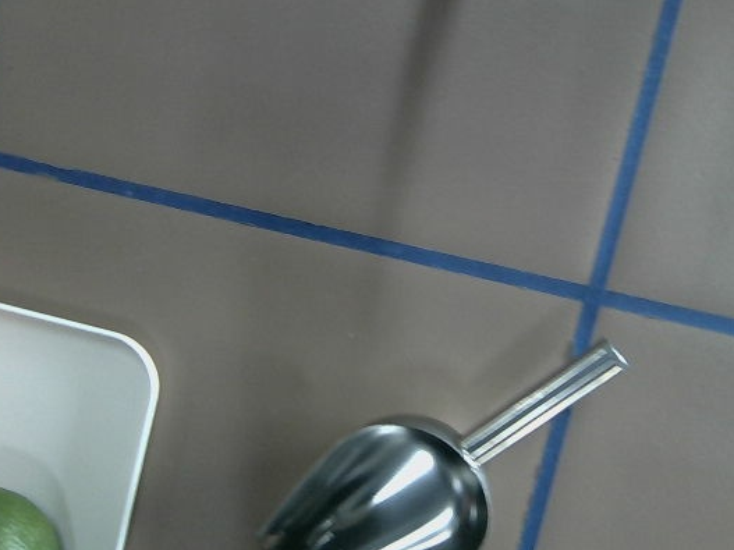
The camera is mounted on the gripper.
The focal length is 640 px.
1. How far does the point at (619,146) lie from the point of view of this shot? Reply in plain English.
Seen from the camera, the point at (619,146) lies at a depth of 37 centimeters.
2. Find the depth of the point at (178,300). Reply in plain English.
The estimated depth of the point at (178,300) from the camera is 40 centimeters.
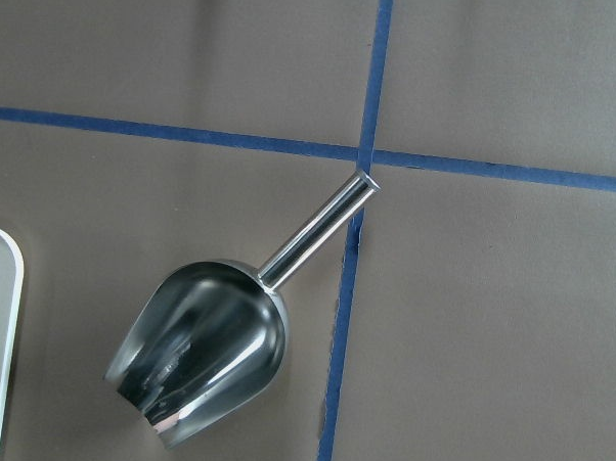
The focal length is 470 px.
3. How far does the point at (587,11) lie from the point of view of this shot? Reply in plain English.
Seen from the camera, the point at (587,11) lies at a depth of 33 centimeters.
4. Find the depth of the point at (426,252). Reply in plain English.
The estimated depth of the point at (426,252) from the camera is 34 centimeters.
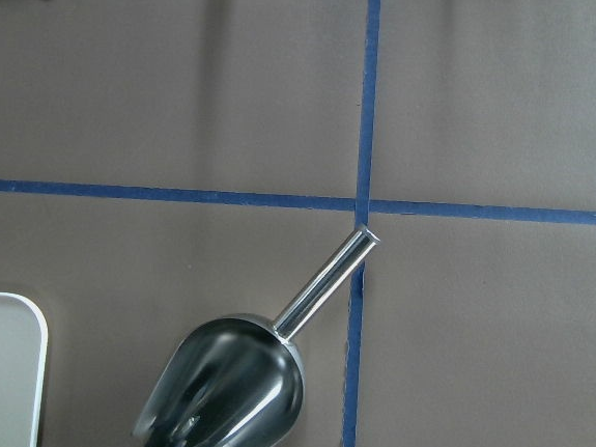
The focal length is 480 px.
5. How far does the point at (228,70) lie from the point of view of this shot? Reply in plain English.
Seen from the camera, the point at (228,70) lies at a depth of 39 centimeters.
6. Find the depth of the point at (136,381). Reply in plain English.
The estimated depth of the point at (136,381) from the camera is 39 centimeters.
